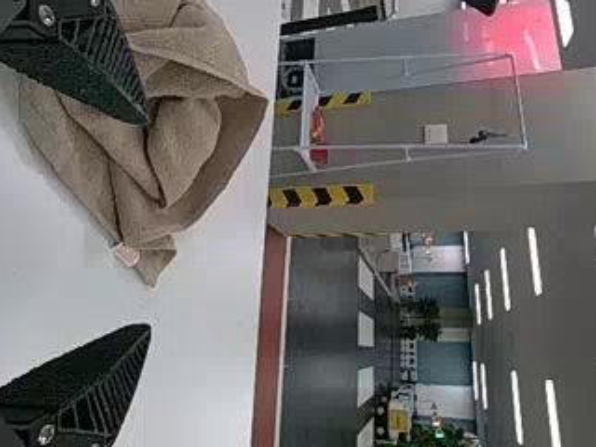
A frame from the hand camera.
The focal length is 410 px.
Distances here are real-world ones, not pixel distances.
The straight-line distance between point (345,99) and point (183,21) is 2.37 m.
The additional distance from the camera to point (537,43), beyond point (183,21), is 2.06 m.
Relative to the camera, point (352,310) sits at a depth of 6.20 m.
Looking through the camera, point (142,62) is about 0.30 m away.
